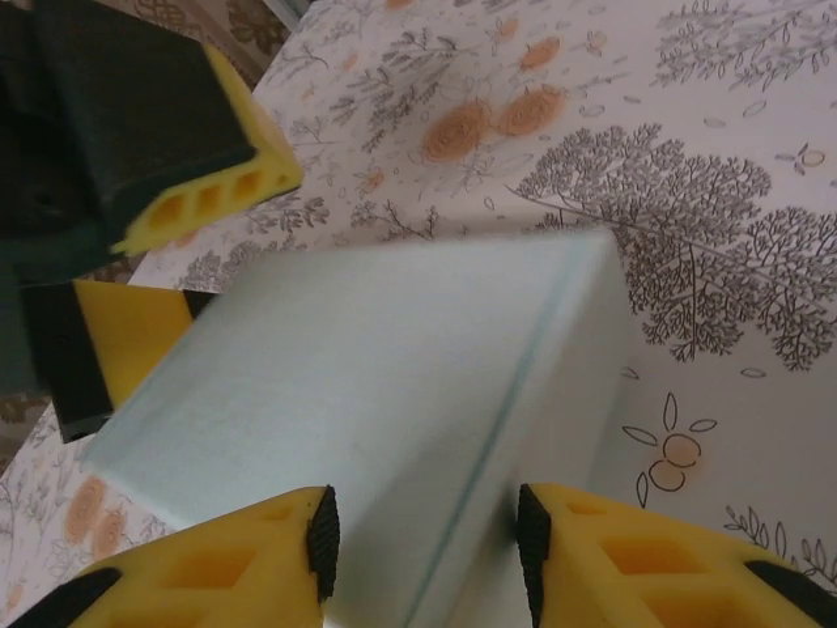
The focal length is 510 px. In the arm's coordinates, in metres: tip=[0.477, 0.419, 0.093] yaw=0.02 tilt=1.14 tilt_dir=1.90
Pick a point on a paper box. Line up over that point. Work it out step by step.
Paper box: pixel (394, 368)
Going straight down, the gripper lands at: (445, 514)
Gap right in the image ≈ -0.014 m
Gap up in the image ≈ 0.037 m
Image right, in the arm's axes = (cos(yaw), sin(yaw)) = (cos(0.02), sin(0.02)) = (1.000, 0.020)
Image up, in the arm's axes = (-sin(yaw), cos(yaw)) = (-0.020, 1.000)
Move = gap right × image right + gap up × image up = -0.014 × (1.000, 0.020) + 0.037 × (-0.020, 1.000) = (-0.015, 0.037) m
Goal = tip + move = (0.477, 0.419) + (-0.015, 0.037) = (0.462, 0.456) m
Distance to move = √((-0.015)² + 0.037²) = 0.040 m
Lined up to begin with (within 0.02 m)? 0.040 ≥ 0.02, so no
